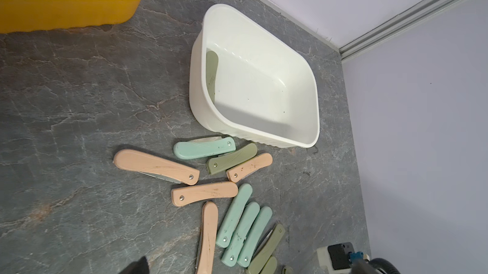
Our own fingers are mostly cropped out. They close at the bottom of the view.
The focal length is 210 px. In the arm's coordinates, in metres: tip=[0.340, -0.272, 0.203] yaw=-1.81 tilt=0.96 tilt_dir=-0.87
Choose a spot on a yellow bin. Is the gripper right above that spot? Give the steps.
Yellow bin: pixel (97, 2)
Going straight down, the gripper lands at: (136, 239)
Offset right in the image ~ -0.072 m
Offset up in the image ~ 0.202 m
Image right, in the arm's axes = (cos(yaw), sin(yaw)) = (cos(-1.81), sin(-1.81)) = (-0.237, -0.972)
Image up, in the arm's axes = (-sin(yaw), cos(yaw)) = (0.972, -0.237)
Move = offset right * image right + offset up * image up = -0.072 * (-0.237, -0.972) + 0.202 * (0.972, -0.237) = (0.213, 0.022) m
Target = tip + move = (0.340, -0.272) + (0.213, 0.022) = (0.553, -0.250) m
Distance to move = sqrt(0.213**2 + 0.022**2) = 0.214 m
Lined up (within 0.02 m)? 0.214 >= 0.02, so no
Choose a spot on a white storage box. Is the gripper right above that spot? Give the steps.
White storage box: pixel (263, 107)
Going straight down, the gripper lands at: (136, 239)
Offset right in the image ~ 0.197 m
Offset up in the image ~ 0.210 m
Image right, in the arm's axes = (cos(yaw), sin(yaw)) = (cos(-1.81), sin(-1.81)) = (-0.237, -0.972)
Image up, in the arm's axes = (-sin(yaw), cos(yaw)) = (0.972, -0.237)
Move = offset right * image right + offset up * image up = 0.197 * (-0.237, -0.972) + 0.210 * (0.972, -0.237) = (0.157, -0.241) m
Target = tip + move = (0.340, -0.272) + (0.157, -0.241) = (0.497, -0.513) m
Distance to move = sqrt(0.157**2 + (-0.241)**2) = 0.288 m
Lined up (within 0.02 m)? 0.288 >= 0.02, so no
